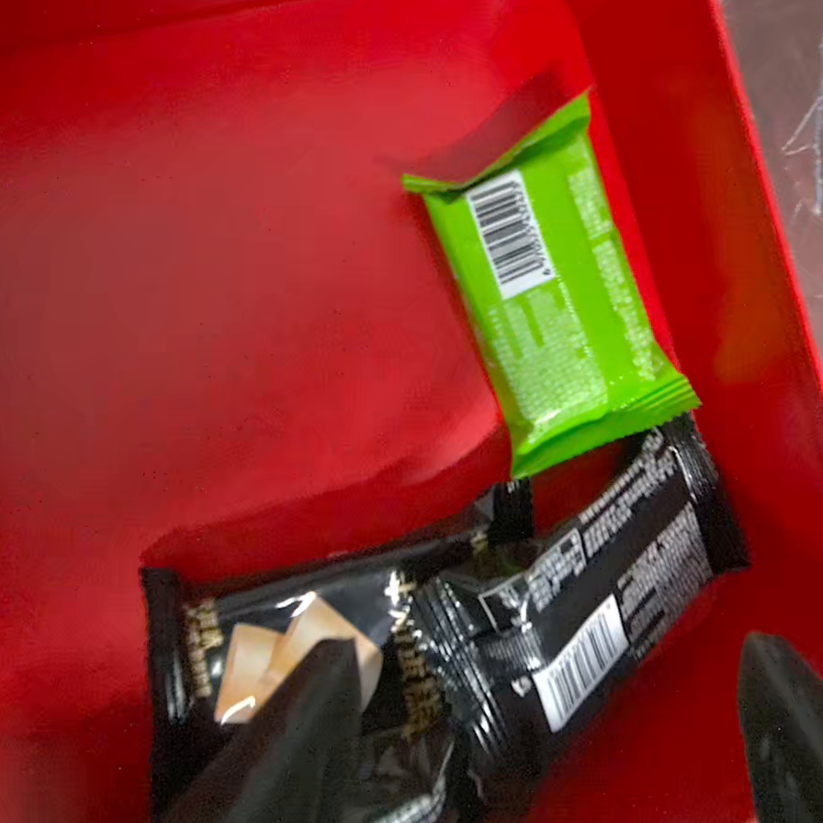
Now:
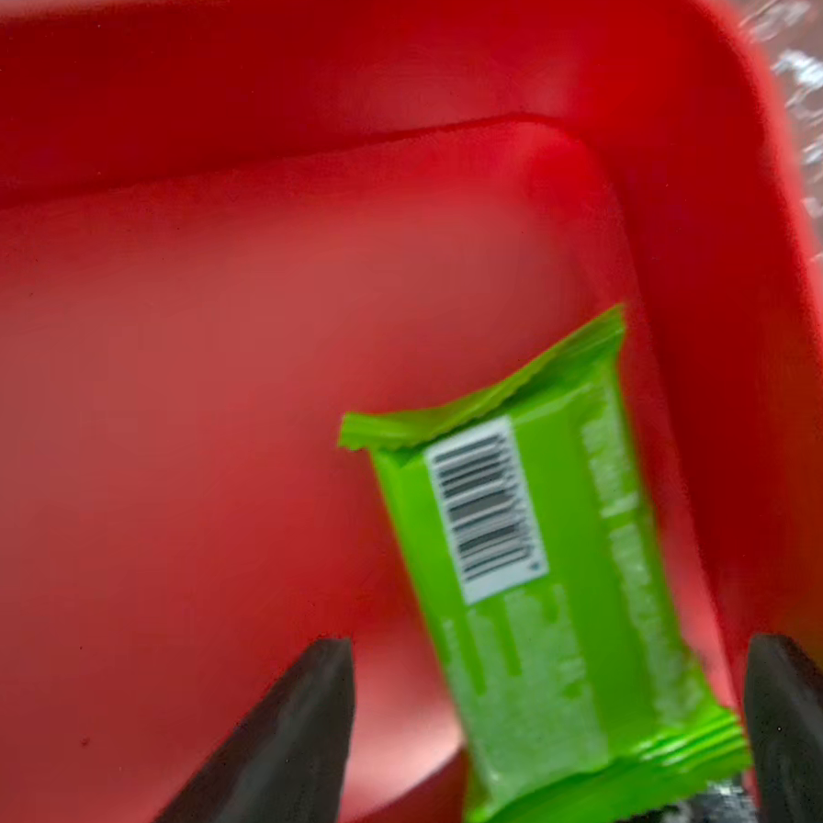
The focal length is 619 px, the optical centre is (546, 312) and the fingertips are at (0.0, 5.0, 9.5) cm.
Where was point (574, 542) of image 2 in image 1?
[571, 255]
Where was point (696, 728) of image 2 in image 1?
[663, 385]
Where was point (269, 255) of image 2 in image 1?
[325, 65]
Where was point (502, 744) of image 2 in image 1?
[537, 390]
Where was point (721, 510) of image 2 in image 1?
[666, 234]
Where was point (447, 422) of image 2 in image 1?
[477, 176]
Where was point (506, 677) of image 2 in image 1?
[535, 347]
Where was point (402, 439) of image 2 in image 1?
[447, 186]
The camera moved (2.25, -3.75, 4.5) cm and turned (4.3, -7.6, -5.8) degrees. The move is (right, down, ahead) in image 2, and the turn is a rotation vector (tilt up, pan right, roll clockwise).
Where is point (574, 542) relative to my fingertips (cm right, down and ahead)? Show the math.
Same point in image 1: (571, 255)
Lens distortion: small, but non-square pixels can throw off triangulation
Depth by eye ≈ 10.8 cm
Right of the camera ≈ 0.5 cm
Down from the camera ≈ 3.8 cm
Offset = (right, down, depth) - fingertips = (0.5, 3.8, 10.8) - (0.0, 5.0, 9.5) = (0.5, -1.2, 1.3) cm
Is that point where the fingertips would close? no
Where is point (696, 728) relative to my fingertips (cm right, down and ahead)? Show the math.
Same point in image 1: (663, 385)
Lens distortion: small
With the camera's turn undone = (663, 385) rotated by (-4.3, 7.6, 5.8) degrees = (742, 452)
Disparity in y = 452 - 728 = -276 px
Pixels from centre = 452 - 312 = 140 px
Depth = (focal length * move down - pixels from centre * move ahead) / disparity = (619 * (-3.75) - 140 * 4.5) / (-276) = (-2321.25 - 630) / (-276) = -2951.25 / (-276) = 10.7 cm
Right of the camera ≈ 2.6 cm
Down from the camera ≈ 6.8 cm
Offset = (right, down, depth) - fingertips = (2.6, 6.8, 10.7) - (0.0, 5.0, 9.5) = (2.6, 1.8, 1.2) cm
Is that point where the fingertips would close? no
